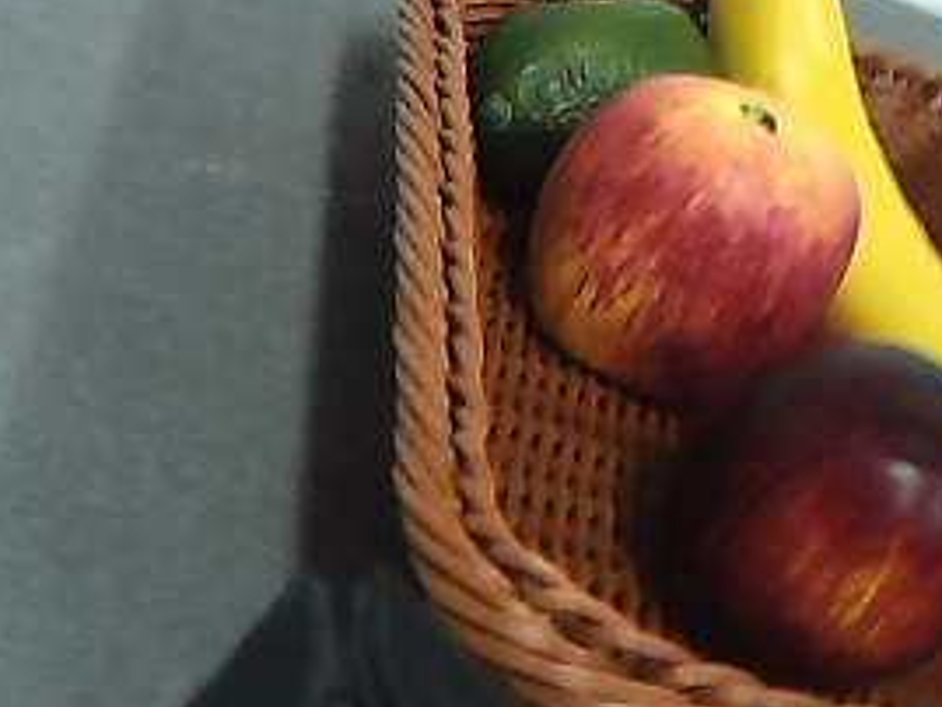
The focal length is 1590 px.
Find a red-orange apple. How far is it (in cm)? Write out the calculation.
Position in the image: (695, 204)
Endpoints: (618, 380), (761, 95)
Span in pixels = √((761 - 618)² + (380 - 95)²) = 319 px
True span ≈ 7.2 cm
Depth = focal length · true span / span in pixels = 1590 · 7.2 / 319 = 35.9 cm
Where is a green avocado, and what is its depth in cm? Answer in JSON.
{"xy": [565, 54], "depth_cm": 40.0}
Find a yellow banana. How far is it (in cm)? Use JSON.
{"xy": [775, 8], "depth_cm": 42.5}
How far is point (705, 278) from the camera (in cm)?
33.9
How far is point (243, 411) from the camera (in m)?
0.33
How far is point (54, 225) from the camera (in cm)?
36.0
